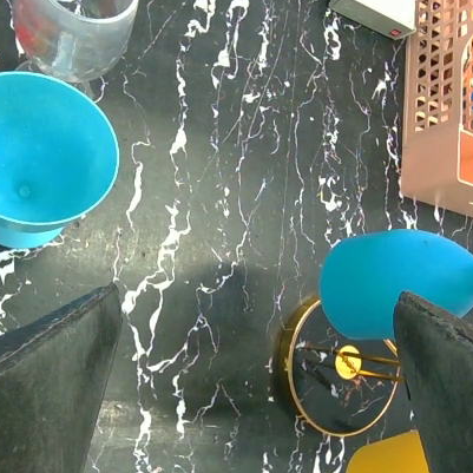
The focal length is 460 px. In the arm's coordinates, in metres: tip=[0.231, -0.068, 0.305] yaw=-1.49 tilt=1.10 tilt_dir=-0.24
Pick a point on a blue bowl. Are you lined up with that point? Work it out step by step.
Blue bowl: pixel (28, 149)
Going straight down, the gripper lands at: (86, 303)
Offset right in the image ≈ -0.058 m
Offset up in the image ≈ 0.099 m
Image right, in the arm's axes = (cos(yaw), sin(yaw)) = (cos(-1.49), sin(-1.49)) = (0.081, -0.997)
Image up, in the arm's axes = (-sin(yaw), cos(yaw)) = (0.997, 0.081)
Move = offset right × image right + offset up × image up = -0.058 × (0.081, -0.997) + 0.099 × (0.997, 0.081) = (0.094, 0.066) m
Goal = tip + move = (0.231, -0.068) + (0.094, 0.066) = (0.325, -0.002) m
Length of the move = √(0.094² + 0.066²) = 0.115 m
Lined up (within 0.02 m)? 0.115 ≥ 0.02, so no
